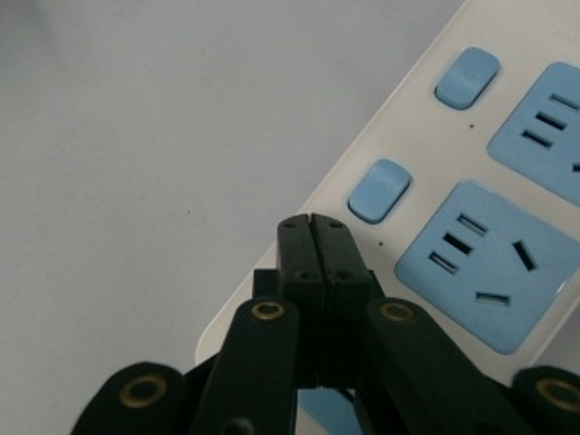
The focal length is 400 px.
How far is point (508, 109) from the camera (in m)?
0.108
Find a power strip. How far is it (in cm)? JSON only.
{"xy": [484, 189], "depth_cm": 10.4}
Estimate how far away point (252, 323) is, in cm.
6.7
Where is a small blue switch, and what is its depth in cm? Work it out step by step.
Position in the image: (472, 71)
Opposite edges: (447, 104), (486, 52)
Size in pixels = √((486 - 447)² + (104 - 52)²) = 65 px
Physical size ≈ 1.9 cm
Distance from the camera = focal length × physical size / size in pixels = 400 × 1.9 / 65 = 11.7 cm
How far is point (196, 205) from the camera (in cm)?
15.8
